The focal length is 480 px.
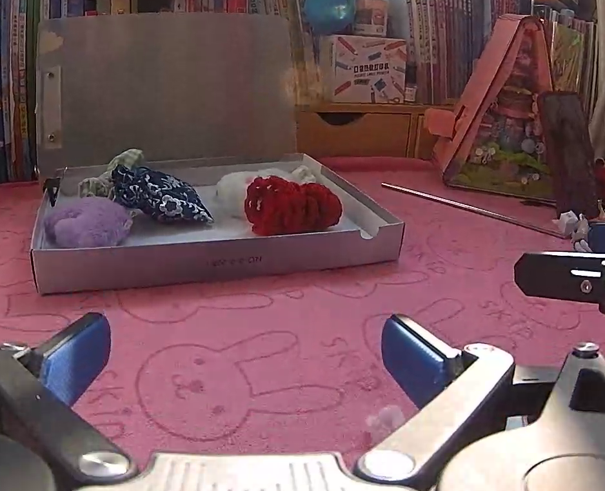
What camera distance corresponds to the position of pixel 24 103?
0.487m

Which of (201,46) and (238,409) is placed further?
(201,46)

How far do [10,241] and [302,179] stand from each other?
1.030ft

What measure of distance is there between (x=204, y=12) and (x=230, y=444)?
509 millimetres

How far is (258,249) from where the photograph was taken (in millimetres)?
359

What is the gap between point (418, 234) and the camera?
478 millimetres

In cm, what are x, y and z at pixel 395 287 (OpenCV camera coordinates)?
(7.4, 3.4, 37.9)

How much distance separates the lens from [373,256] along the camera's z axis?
0.405m

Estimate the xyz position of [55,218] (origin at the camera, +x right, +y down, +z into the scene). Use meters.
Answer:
(-0.205, -0.020, 0.367)

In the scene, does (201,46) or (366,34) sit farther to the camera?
(366,34)

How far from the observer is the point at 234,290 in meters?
0.350

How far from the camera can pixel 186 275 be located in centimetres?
34.6

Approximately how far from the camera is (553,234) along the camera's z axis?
50.4cm

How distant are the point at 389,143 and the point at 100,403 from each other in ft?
1.879

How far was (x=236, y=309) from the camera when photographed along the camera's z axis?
1.075ft

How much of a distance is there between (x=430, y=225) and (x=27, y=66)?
0.506m

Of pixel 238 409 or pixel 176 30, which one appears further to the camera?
pixel 176 30

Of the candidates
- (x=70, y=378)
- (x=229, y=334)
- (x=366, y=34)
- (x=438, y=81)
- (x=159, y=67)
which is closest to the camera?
(x=70, y=378)

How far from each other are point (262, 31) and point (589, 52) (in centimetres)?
64.0

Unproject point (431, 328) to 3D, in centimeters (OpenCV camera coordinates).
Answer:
(9.1, 5.9, 32.8)

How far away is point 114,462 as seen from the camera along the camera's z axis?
0.060 meters

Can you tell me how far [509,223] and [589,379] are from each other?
47.6cm

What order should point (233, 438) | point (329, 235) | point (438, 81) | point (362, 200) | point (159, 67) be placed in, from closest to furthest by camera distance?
1. point (233, 438)
2. point (329, 235)
3. point (362, 200)
4. point (159, 67)
5. point (438, 81)
